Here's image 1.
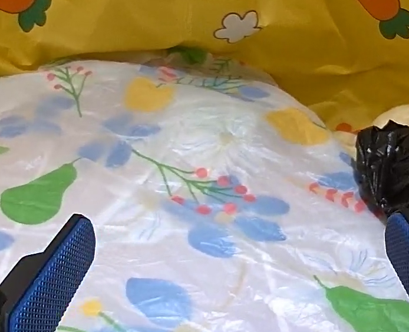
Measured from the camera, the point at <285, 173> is 354mm away.
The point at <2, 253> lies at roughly 236mm from the camera.
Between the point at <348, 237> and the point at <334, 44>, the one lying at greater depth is the point at <334, 44>.
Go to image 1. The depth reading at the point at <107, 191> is 311mm.
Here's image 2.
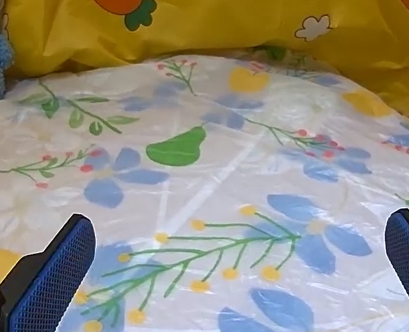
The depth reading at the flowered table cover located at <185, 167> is 367mm.
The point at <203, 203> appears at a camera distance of 316mm.
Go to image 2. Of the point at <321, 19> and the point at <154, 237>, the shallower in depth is the point at <154, 237>.
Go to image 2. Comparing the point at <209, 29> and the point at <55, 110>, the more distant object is the point at <209, 29>.
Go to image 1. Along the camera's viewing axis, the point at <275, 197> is 324mm out.
